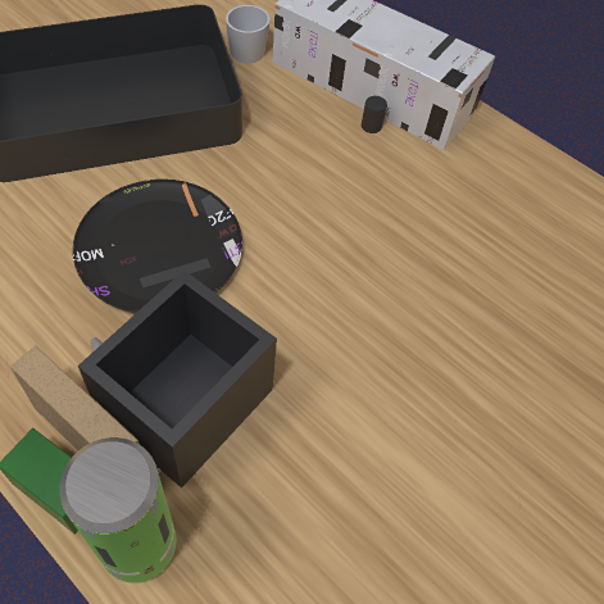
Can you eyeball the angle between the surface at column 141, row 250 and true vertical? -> About 90 degrees
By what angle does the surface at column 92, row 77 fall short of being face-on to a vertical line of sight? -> About 0 degrees
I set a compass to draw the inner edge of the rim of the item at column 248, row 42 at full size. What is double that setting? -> About 0.041 metres
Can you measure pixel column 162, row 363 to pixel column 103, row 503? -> About 0.195 metres
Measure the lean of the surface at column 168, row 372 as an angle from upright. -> About 90 degrees
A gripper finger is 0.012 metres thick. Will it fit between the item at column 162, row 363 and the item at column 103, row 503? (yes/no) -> Yes
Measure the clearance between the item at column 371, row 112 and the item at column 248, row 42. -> About 0.133 metres
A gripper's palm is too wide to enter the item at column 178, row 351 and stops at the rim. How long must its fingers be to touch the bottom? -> About 0.073 metres
